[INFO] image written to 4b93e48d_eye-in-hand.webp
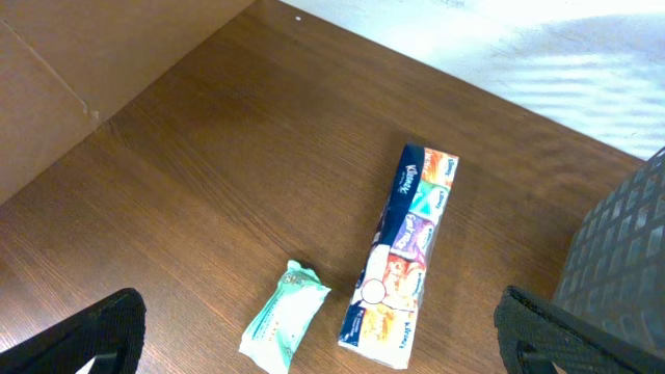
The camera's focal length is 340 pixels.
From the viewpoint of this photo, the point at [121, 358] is 81 mm away.
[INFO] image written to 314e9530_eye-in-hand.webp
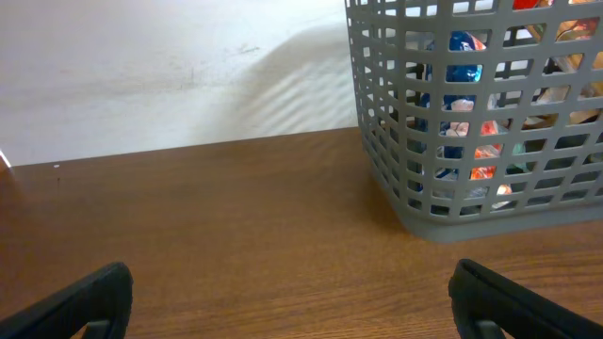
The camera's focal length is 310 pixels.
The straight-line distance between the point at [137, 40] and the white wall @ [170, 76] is 76 mm.
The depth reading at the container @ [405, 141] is 286 mm.
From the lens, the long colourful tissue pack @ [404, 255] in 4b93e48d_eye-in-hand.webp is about 381 mm away.
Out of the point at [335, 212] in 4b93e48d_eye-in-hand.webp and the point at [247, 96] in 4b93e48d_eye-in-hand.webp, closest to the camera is the point at [335, 212] in 4b93e48d_eye-in-hand.webp.
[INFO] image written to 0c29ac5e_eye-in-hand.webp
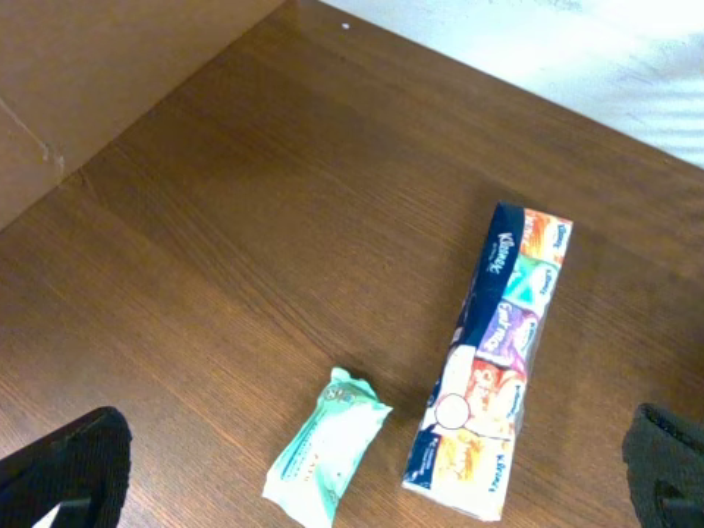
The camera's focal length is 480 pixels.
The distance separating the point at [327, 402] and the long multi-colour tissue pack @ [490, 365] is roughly 136 mm.
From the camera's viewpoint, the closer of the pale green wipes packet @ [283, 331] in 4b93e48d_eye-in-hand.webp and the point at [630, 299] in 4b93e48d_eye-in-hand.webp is the point at [630, 299] in 4b93e48d_eye-in-hand.webp.
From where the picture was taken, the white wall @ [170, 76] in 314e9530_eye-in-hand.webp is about 559 mm away.
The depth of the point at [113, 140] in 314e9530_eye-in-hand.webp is 612 mm.
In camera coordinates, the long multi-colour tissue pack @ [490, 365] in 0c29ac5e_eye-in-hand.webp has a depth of 370 mm.
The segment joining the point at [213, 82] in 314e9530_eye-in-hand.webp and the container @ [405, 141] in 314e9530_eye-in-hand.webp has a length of 411 mm.
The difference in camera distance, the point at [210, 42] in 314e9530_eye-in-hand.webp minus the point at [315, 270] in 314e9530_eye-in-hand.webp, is 216 mm.
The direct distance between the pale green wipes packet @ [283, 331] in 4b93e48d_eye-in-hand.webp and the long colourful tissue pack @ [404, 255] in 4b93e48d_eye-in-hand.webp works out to 161 mm.
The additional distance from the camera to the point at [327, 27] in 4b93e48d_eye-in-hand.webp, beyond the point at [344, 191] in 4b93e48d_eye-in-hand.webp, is 170 mm.
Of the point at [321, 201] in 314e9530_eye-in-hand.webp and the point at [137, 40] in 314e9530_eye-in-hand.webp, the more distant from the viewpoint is the point at [137, 40] in 314e9530_eye-in-hand.webp.
